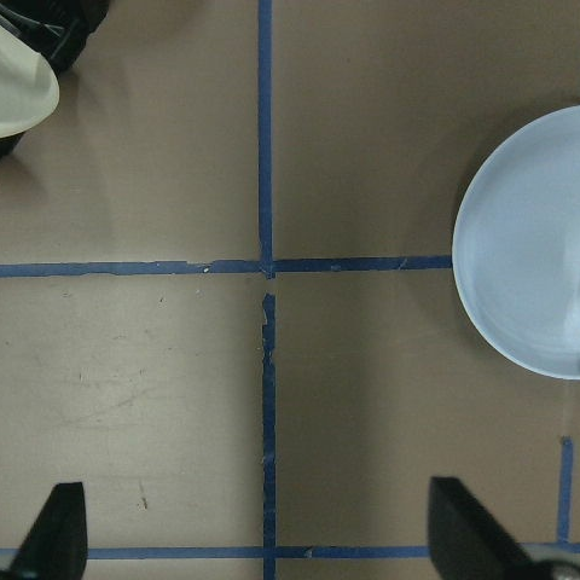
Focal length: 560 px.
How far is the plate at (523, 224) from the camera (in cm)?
41.6
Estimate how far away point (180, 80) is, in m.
0.425
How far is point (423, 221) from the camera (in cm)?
43.5
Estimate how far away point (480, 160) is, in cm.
42.8
